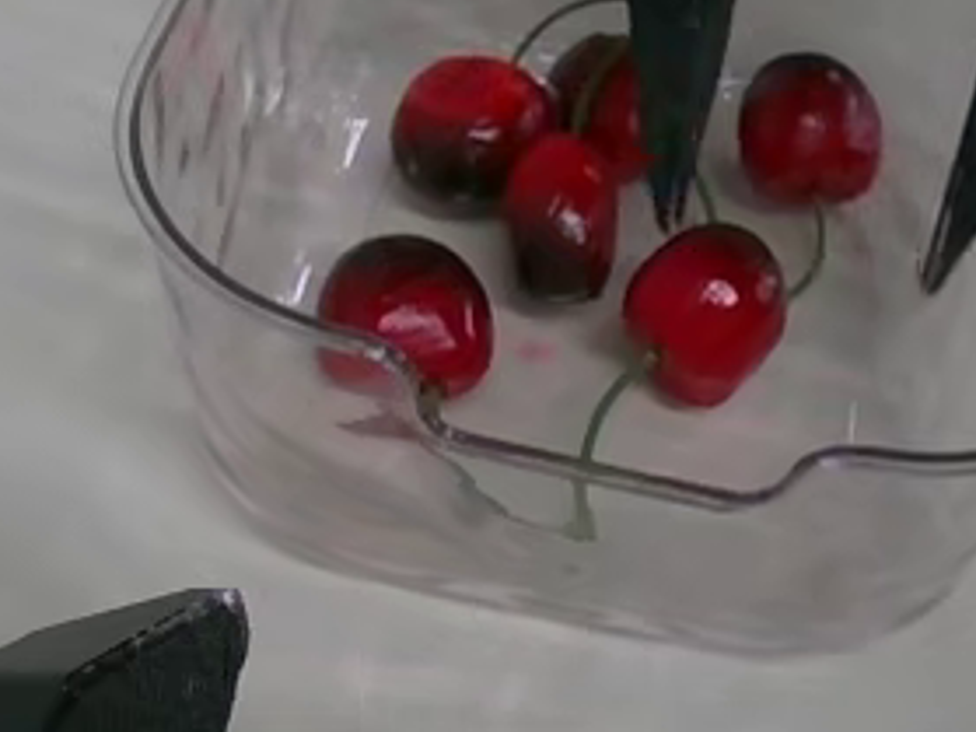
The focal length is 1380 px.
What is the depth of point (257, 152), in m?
0.27
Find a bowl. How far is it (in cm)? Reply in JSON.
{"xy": [470, 499], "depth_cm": 23.6}
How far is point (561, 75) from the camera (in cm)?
28.5
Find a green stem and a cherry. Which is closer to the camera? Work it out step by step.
Green stem: pixel (578, 8), depth ~ 31.5 cm
Cherry: pixel (806, 113), depth ~ 28.5 cm
Comparison: 28.5 < 31.5
Closer: cherry
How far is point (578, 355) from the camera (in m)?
0.27
